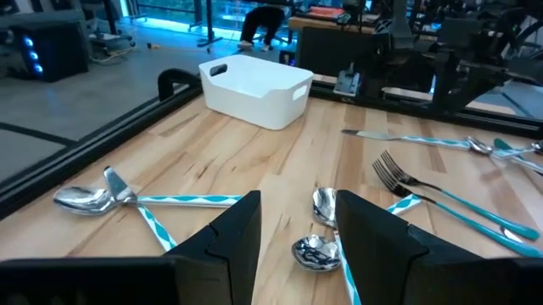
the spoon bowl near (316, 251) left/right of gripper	right
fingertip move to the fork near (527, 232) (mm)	right: 295 / down: 145 / forward: 182
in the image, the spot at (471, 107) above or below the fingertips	above
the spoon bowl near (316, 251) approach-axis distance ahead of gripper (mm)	123
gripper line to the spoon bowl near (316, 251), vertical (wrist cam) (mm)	down: 124
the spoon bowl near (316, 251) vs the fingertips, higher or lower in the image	lower
